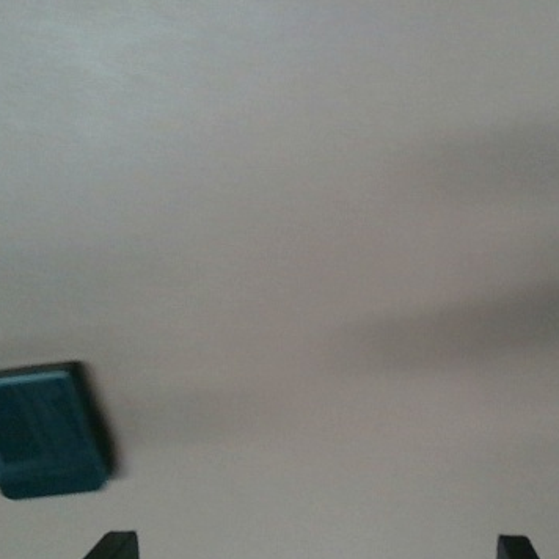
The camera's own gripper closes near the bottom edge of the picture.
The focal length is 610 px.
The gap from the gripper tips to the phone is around 27.3 centimeters.
